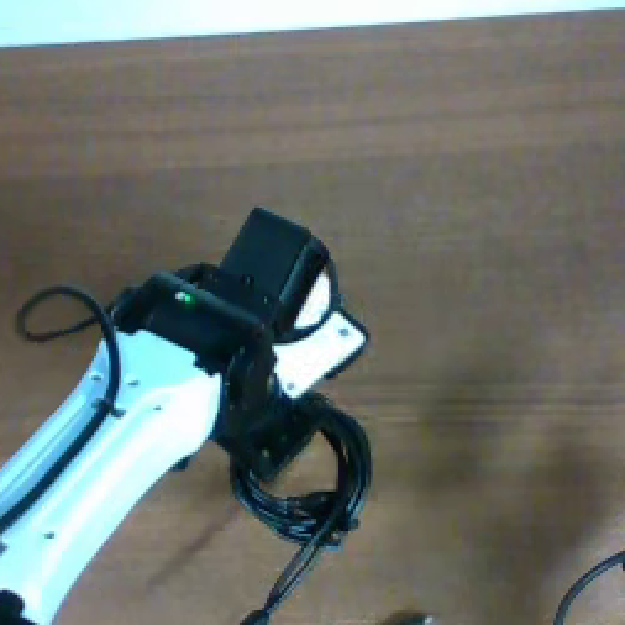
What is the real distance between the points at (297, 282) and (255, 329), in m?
0.10
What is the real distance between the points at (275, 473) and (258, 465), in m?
0.01
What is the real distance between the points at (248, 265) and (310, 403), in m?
0.14
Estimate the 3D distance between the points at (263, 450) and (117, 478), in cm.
25.3
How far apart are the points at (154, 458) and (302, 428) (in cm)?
22.4
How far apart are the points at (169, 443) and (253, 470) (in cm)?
20.7
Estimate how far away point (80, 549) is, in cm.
50.3
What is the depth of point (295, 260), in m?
0.67
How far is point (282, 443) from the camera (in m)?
0.76
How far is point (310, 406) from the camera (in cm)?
76.2
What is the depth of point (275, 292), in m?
0.66
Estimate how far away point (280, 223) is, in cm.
65.9
